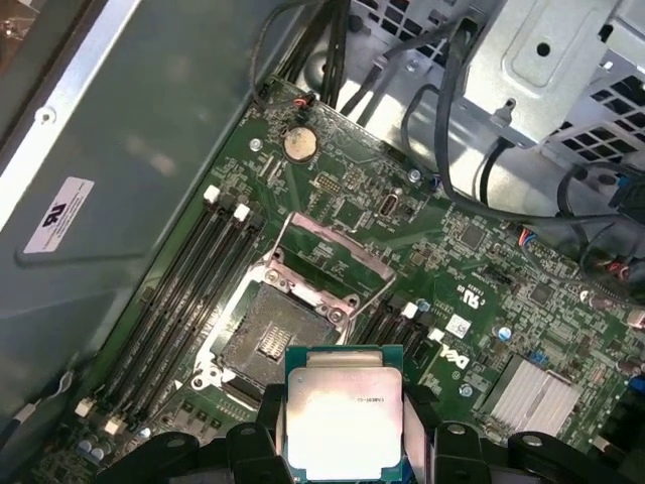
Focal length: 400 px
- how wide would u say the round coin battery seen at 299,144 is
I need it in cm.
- about 2.0 centimeters
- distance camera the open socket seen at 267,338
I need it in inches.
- about 9.8 inches
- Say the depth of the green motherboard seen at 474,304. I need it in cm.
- about 25.6 centimeters
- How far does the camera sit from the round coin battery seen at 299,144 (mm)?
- about 245 millimeters
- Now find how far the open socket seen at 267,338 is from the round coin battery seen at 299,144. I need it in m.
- about 0.122 meters
